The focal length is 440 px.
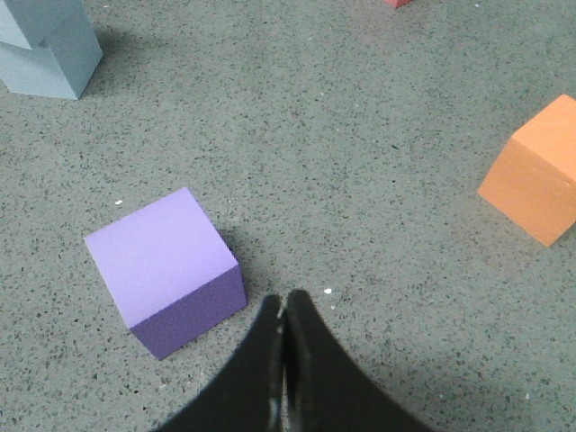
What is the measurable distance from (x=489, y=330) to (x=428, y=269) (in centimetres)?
5.0

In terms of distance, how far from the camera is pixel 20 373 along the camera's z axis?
0.256m

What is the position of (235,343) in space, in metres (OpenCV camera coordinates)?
(-0.030, 0.082, 0.266)

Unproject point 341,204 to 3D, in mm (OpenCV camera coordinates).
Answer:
(41, -1, 320)

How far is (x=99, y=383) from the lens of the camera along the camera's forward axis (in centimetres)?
25.3

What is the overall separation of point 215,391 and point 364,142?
30.0cm

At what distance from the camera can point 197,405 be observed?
6.9cm

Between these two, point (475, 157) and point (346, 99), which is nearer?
point (475, 157)

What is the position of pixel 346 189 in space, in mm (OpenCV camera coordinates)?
(46, -12, 327)

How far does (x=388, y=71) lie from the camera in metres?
0.397

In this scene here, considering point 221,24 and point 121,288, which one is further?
point 221,24

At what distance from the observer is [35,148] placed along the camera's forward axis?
0.346m

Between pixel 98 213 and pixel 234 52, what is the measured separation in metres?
0.194

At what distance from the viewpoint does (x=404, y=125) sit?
36.2 centimetres

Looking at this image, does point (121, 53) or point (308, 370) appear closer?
point (308, 370)

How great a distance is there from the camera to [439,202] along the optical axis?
321 millimetres

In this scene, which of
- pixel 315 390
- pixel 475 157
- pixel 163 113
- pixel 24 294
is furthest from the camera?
pixel 163 113

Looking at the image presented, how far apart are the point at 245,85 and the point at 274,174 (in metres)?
0.099

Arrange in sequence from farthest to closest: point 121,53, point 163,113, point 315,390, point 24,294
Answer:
point 121,53, point 163,113, point 24,294, point 315,390

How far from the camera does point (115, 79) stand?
0.388 metres

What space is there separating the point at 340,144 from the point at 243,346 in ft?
0.915

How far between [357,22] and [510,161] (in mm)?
224

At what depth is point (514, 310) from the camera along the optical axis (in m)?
0.278
